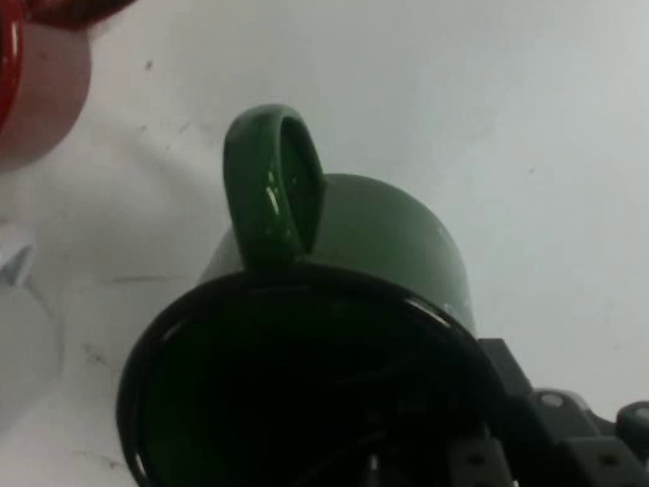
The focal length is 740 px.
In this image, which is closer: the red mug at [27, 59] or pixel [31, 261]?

The red mug at [27, 59].

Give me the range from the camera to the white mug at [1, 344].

0.271 meters.

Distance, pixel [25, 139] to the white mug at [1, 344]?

0.074 meters.

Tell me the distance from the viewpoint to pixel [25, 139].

0.254 meters.

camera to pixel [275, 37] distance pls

0.293 meters.

